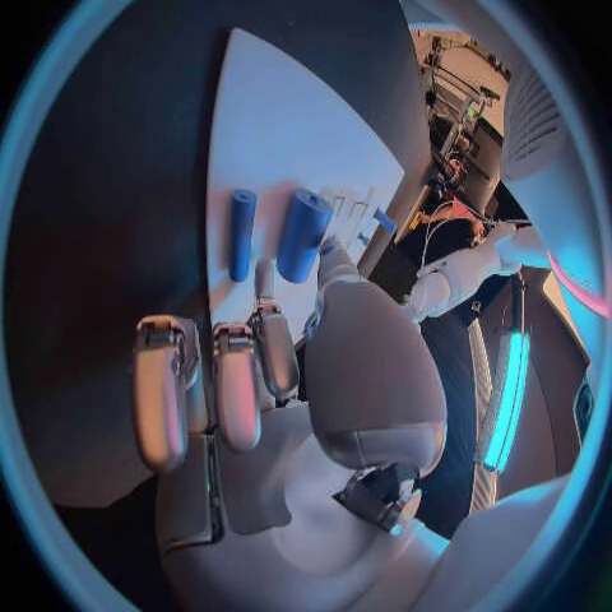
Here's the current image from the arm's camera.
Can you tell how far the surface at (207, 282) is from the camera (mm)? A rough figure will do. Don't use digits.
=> One hundred thirteen millimetres
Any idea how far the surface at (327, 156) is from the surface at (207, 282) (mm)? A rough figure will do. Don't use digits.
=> One hundred twenty-six millimetres
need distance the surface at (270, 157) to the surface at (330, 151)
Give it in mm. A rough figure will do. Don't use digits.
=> Sixty-two millimetres
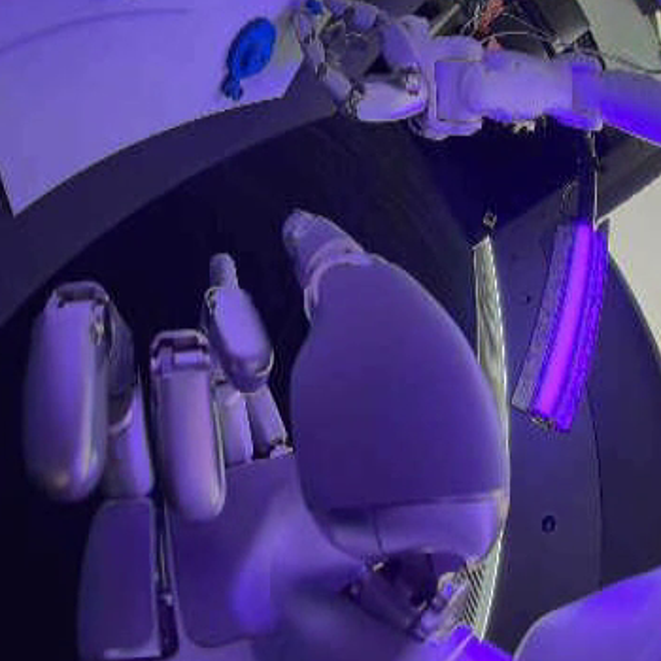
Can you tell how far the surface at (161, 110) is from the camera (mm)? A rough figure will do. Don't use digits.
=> One hundred sixty millimetres
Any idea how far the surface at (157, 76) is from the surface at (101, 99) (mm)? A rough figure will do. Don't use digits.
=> Fifty-two millimetres
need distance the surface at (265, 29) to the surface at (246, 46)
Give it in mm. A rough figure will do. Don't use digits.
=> Twenty-five millimetres
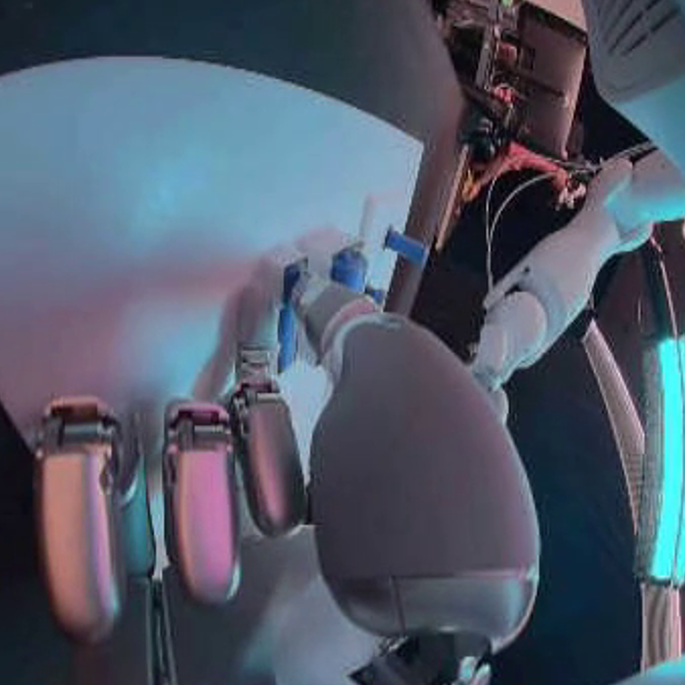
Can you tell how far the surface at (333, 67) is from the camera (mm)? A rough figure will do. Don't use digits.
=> One hundred seventeen millimetres
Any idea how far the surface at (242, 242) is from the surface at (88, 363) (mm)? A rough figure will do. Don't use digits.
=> Seventy-two millimetres
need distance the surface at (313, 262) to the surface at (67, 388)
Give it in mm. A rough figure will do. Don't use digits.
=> One hundred seventeen millimetres
